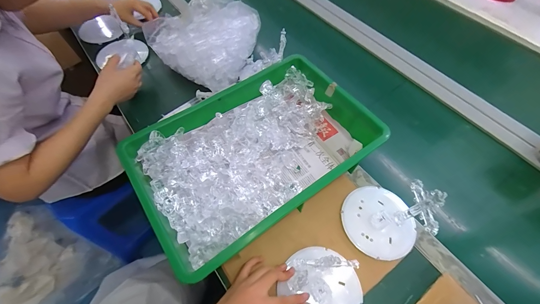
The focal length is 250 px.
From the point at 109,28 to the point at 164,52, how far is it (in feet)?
0.975

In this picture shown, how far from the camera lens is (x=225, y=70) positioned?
57.0 cm

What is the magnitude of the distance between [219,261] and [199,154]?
20.6cm

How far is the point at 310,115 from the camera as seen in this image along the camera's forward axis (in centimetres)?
53.9

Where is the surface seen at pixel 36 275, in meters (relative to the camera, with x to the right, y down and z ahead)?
(-0.933, 0.495, 1.003)

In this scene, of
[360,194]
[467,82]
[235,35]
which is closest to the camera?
[360,194]

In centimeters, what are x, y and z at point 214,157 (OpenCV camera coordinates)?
(-10.8, 1.1, 48.5)

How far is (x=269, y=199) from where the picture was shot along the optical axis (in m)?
0.438

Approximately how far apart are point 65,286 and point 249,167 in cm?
110.2

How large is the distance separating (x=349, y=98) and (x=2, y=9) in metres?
0.657

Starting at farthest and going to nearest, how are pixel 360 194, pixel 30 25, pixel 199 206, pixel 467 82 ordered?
1. pixel 467 82
2. pixel 30 25
3. pixel 360 194
4. pixel 199 206

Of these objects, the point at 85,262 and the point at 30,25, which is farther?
the point at 85,262

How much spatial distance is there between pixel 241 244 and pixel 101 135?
0.530 metres

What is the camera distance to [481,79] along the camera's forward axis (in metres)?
1.012

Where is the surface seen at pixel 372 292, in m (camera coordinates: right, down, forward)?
(0.163, 0.224, 0.399)

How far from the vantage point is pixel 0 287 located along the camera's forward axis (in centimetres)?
94.5

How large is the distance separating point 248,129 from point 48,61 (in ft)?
1.396

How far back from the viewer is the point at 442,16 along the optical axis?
1032 millimetres

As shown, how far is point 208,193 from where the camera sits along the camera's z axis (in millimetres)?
426

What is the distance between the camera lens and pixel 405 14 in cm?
117.2

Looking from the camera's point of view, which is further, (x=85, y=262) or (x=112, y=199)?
(x=85, y=262)

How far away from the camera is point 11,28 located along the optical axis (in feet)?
1.557

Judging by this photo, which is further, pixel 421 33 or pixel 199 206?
pixel 421 33
